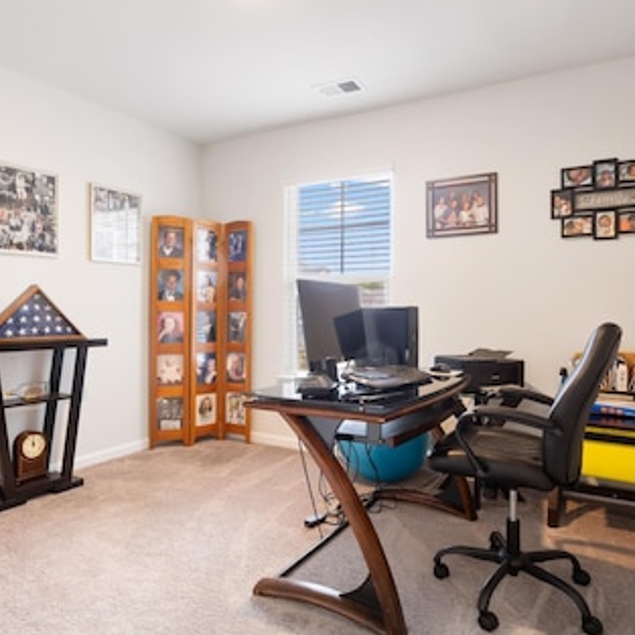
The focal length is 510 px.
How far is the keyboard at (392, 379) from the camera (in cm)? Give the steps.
Endpoints: (345, 379), (429, 374)
True size: about 34.7 cm
Size in the image = sqrt((429 - 345)^2 + (379 - 374)^2) = 84 px
Depth = focal length * true size / size in the image = 510 * 34.7 / 84 = 210.7 cm
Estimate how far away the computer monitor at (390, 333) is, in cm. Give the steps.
Endpoints: (390, 306), (390, 364)
True size: about 30.2 cm
Size in the image = 364 - 306 = 58 px
Depth = focal length * true size / size in the image = 510 * 30.2 / 58 = 265.6 cm
